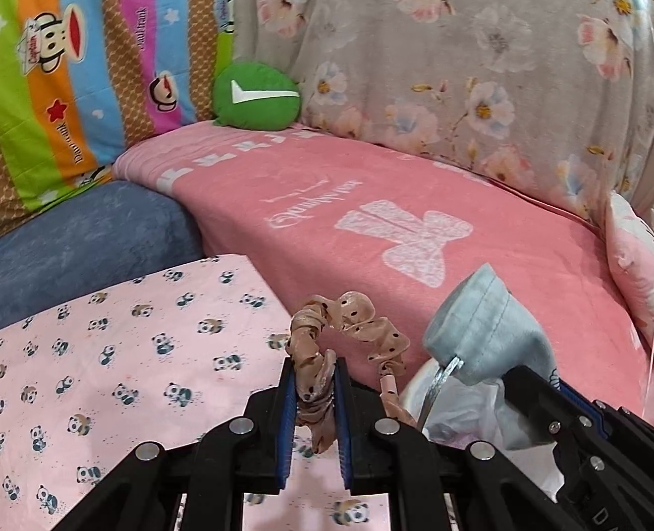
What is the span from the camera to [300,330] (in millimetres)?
125

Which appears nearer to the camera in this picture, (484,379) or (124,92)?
(484,379)

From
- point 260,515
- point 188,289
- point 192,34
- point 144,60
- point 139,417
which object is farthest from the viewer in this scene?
point 192,34

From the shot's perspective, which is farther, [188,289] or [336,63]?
[336,63]

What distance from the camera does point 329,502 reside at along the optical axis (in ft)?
0.75

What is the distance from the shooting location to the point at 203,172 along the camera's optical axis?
69.2 centimetres

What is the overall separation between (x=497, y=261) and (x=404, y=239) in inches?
7.30

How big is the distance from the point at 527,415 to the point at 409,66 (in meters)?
0.99

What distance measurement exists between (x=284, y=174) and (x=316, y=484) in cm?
64.7

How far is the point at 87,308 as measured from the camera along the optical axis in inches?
14.77

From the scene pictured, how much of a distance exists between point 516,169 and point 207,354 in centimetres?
94.2

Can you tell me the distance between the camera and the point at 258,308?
42.7 centimetres

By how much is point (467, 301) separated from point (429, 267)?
0.35 meters

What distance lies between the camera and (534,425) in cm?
9.4

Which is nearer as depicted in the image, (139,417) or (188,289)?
(139,417)

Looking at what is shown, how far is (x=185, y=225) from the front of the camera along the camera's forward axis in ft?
2.31

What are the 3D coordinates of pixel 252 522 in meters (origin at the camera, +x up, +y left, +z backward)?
(-0.230, 0.066, -0.203)

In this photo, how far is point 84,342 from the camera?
32.4 centimetres

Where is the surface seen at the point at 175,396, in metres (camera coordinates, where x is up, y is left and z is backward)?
(-0.145, 0.171, -0.298)

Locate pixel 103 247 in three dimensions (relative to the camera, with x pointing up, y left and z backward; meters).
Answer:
(0.047, 0.481, -0.544)

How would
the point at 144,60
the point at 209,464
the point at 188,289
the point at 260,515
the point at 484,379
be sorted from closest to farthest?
the point at 209,464 < the point at 484,379 < the point at 260,515 < the point at 188,289 < the point at 144,60

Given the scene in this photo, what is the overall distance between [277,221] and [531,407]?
1.616 feet

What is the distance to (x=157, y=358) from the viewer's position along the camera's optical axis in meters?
0.33
